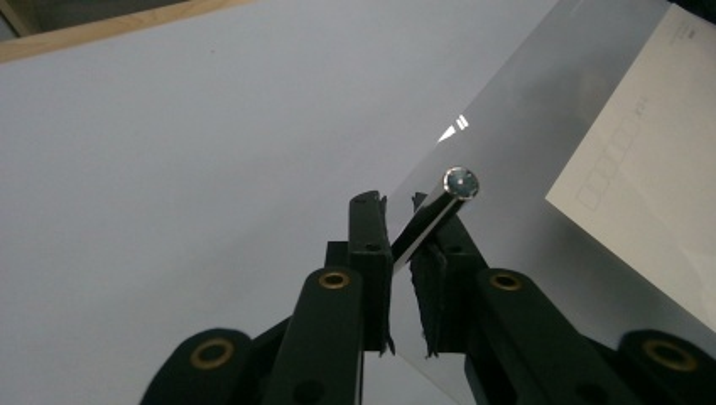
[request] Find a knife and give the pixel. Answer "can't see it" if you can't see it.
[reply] can't see it
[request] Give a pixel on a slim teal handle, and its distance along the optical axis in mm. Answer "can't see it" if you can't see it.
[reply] can't see it
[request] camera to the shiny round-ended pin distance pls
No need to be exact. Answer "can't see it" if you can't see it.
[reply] The depth of the shiny round-ended pin is 78 mm.
